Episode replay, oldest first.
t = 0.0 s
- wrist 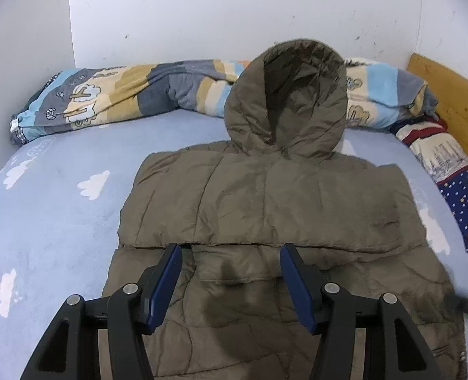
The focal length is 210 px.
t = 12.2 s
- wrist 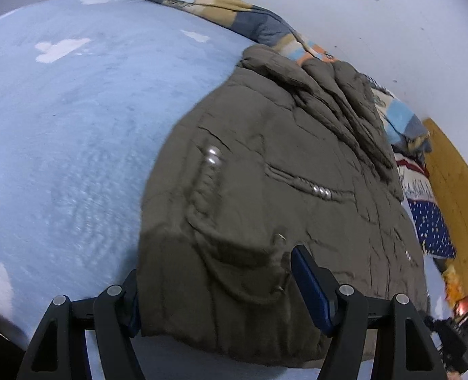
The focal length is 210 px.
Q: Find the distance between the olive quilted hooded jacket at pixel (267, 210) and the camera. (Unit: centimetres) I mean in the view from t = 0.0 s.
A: 22.3
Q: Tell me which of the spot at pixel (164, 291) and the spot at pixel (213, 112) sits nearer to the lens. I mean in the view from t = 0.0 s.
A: spot at pixel (164, 291)
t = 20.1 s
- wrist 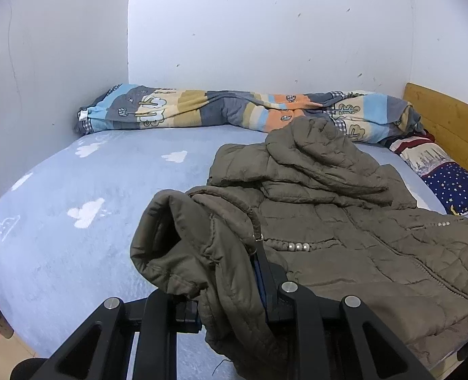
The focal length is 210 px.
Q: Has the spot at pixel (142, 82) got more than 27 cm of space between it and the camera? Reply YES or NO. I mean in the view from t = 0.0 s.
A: YES.
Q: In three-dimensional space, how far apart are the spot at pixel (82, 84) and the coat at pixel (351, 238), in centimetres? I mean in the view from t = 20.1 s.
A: 119.5
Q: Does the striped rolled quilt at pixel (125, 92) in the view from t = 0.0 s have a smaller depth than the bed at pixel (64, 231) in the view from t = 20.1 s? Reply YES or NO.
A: NO.
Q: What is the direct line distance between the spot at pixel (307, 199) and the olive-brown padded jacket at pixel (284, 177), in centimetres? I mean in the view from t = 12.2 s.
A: 3.1
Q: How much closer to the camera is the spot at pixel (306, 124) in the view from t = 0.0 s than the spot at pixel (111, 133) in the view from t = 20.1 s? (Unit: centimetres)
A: 37.2
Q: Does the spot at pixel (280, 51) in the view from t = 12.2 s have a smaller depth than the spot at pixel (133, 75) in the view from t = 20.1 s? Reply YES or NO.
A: YES.
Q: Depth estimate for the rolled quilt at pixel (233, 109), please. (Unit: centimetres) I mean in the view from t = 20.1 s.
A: 79.3
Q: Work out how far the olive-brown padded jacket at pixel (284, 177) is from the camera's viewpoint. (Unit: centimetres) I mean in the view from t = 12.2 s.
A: 18.8
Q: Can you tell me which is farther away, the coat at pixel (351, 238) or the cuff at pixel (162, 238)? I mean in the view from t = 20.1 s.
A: coat
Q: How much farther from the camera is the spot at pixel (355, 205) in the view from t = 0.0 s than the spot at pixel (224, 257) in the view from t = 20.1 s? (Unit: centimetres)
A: 16.6
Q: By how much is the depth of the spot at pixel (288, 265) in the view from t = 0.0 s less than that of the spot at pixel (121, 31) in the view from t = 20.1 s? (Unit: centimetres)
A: 77.7
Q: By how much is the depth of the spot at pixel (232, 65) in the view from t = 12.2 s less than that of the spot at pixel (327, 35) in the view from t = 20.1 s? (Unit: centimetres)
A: 56.8
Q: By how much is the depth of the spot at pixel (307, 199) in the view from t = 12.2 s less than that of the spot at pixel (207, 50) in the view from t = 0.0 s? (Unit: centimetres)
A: 63.1
